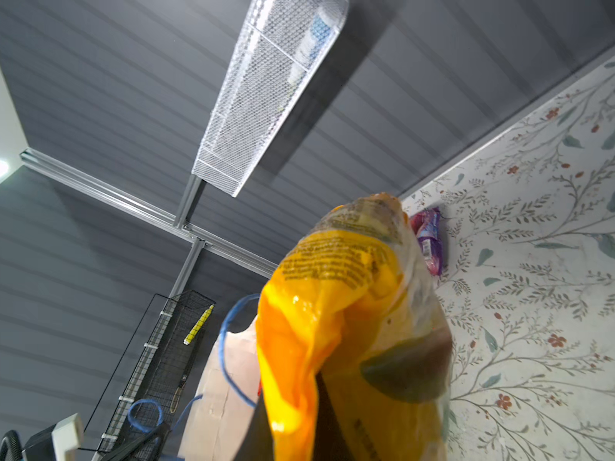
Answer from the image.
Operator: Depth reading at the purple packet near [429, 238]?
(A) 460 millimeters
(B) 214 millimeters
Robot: A
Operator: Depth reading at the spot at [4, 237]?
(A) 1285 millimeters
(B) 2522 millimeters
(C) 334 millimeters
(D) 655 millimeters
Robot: D
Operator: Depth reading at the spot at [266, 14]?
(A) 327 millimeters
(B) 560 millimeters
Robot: A
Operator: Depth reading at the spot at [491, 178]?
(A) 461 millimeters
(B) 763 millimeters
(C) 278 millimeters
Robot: A
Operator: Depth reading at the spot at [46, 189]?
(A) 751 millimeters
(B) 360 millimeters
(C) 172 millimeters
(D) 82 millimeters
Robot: A
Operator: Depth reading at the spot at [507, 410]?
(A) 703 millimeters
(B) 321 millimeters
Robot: B
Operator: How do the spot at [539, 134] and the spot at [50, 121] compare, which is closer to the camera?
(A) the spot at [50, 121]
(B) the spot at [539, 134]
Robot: B
